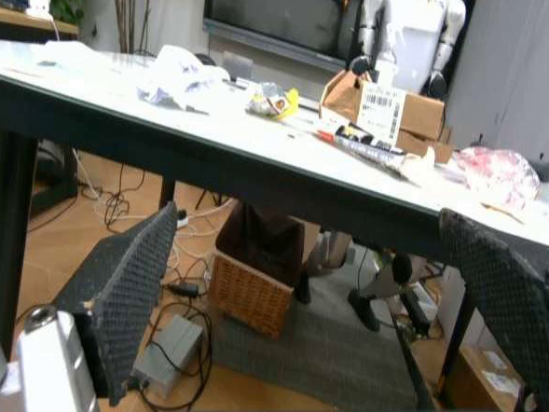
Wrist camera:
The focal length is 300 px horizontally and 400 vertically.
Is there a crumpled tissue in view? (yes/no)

yes

